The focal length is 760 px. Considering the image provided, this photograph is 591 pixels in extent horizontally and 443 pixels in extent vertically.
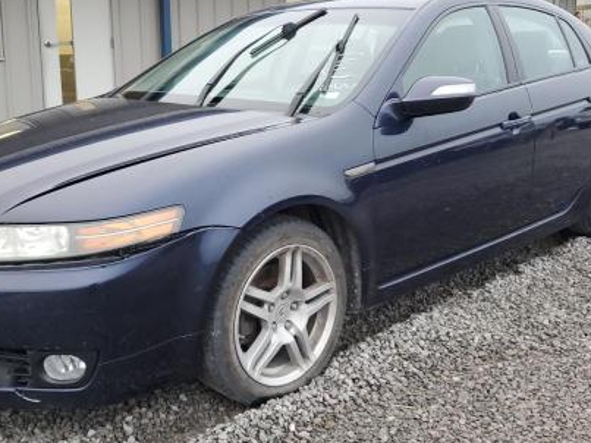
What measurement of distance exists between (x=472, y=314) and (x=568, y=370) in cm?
61

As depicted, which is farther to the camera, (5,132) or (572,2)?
(572,2)

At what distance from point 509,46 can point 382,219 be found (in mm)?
1448

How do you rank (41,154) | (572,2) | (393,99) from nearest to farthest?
1. (41,154)
2. (393,99)
3. (572,2)

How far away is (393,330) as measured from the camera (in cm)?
350

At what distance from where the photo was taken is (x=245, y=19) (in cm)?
407

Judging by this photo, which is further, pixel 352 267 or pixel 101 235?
pixel 352 267

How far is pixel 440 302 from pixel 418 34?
51.7 inches

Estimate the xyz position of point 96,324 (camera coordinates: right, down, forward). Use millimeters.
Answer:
(-614, 318, 2321)

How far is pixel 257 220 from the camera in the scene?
8.68 feet

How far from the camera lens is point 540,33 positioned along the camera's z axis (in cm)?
430

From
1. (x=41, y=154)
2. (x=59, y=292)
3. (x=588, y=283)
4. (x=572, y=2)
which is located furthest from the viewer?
(x=572, y=2)

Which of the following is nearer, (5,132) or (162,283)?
(162,283)

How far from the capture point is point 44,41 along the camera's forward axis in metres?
8.58

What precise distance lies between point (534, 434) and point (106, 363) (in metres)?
1.47

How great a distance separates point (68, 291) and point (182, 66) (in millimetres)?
1902

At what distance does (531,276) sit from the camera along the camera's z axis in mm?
4225

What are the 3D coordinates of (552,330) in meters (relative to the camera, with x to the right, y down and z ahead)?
(1.16, 0.49, 3.57)

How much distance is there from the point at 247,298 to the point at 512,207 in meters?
1.72

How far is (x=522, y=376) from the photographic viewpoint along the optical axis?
10.3ft

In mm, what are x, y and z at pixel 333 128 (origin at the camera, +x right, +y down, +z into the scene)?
(147, -364, 2990)

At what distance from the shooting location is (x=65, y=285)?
2.29m

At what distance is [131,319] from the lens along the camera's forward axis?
2.37 metres
